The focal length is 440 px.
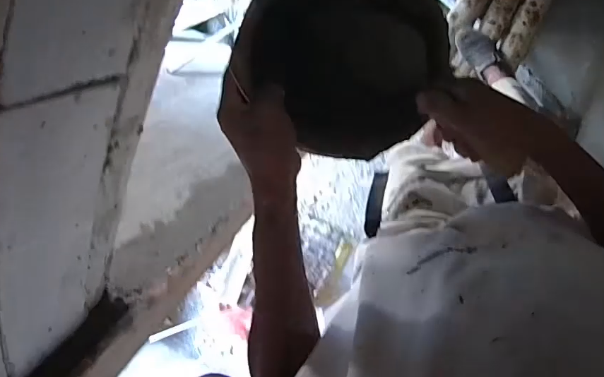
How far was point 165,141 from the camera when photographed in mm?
1408

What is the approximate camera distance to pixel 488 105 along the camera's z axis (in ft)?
1.30

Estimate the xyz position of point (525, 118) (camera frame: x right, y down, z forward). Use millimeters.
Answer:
(214, -61, 375)

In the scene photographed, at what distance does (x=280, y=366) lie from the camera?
0.39 meters

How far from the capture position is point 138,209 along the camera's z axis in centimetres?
106.8

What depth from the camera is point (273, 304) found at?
0.40 metres

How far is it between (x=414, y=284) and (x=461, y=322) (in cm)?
8.2

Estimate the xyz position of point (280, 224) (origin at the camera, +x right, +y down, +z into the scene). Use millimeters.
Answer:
(-19, 32, 388)

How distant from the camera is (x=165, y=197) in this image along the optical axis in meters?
1.16

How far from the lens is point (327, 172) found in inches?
123.07

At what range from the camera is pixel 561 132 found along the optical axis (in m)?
0.36

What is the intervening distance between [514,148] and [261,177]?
0.808ft

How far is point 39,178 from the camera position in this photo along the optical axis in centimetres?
42.8

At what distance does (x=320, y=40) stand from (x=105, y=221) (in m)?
0.45

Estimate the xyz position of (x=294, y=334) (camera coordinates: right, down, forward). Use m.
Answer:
(-0.009, 0.141, 0.401)
